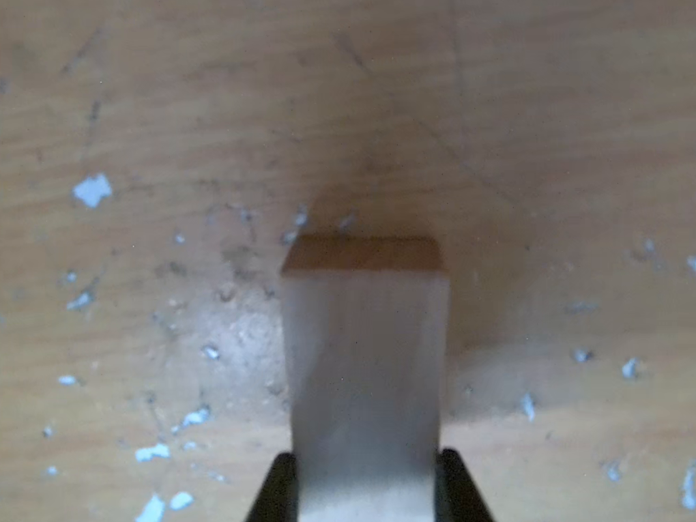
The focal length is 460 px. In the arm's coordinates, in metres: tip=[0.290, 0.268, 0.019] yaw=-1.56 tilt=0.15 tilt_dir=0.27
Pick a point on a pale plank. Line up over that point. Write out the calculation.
Pale plank: at (365, 355)
Going straight down, the gripper lands at: (358, 477)
Error right in the image ~ 0.001 m
Error up in the image ~ 0.031 m
Image right, in the arm's axes = (cos(yaw), sin(yaw)) = (cos(-1.56), sin(-1.56)) = (0.011, -1.000)
Image up, in the arm's axes = (-sin(yaw), cos(yaw)) = (1.000, 0.011)
Move = error right * image right + error up * image up = 0.001 * (0.011, -1.000) + 0.031 * (1.000, 0.011) = (0.031, -0.001) m
Goal = tip + move = (0.290, 0.268) + (0.031, -0.001) = (0.321, 0.267) m
Distance to move = sqrt(0.031**2 + (-0.001)**2) = 0.031 m
Lined up before the move (within 0.02 m)? 0.031 >= 0.02, so no
